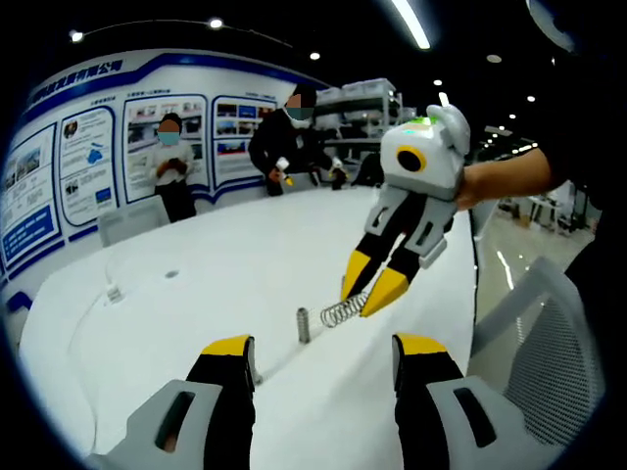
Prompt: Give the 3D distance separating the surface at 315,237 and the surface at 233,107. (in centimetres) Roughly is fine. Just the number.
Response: 220

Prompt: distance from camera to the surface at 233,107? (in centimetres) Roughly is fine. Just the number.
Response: 189

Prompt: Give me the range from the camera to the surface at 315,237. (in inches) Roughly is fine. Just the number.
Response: 25

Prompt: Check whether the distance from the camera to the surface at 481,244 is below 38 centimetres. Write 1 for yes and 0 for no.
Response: 0

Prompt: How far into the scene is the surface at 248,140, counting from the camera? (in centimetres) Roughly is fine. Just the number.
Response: 220

